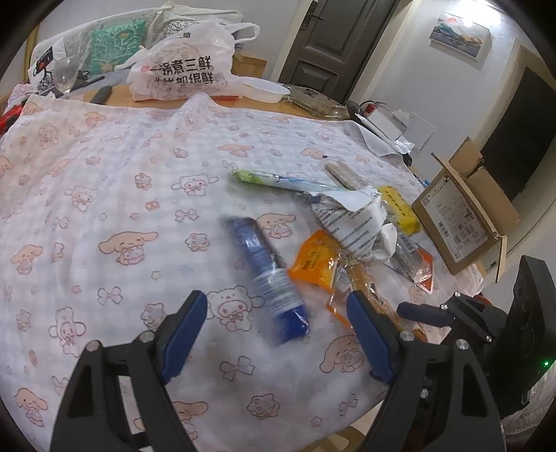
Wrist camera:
Question: What's the z-distance of the blue wrapped roll at x=269, y=278 from the camera (inches)?
Answer: Approximately 5.9 inches.

Question: Estimate the true distance between the patterned cloth at x=104, y=195 and the blue wrapped roll at x=269, y=278. Report lengths in inches.
Answer: Approximately 6.6 inches.

Question: If I drew a straight line from the point at x=176, y=344 to the point at x=371, y=198, how long would it be (inches)?
Answer: Approximately 7.6 inches.

